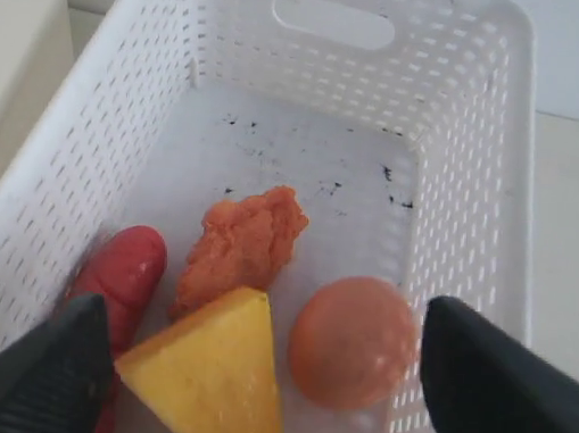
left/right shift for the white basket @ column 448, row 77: Right 80 mm.
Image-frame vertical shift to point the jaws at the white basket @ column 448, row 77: Up.
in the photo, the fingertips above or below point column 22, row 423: Above.
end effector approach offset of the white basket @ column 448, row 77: 141 mm.
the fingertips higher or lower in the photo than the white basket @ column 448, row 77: Lower.
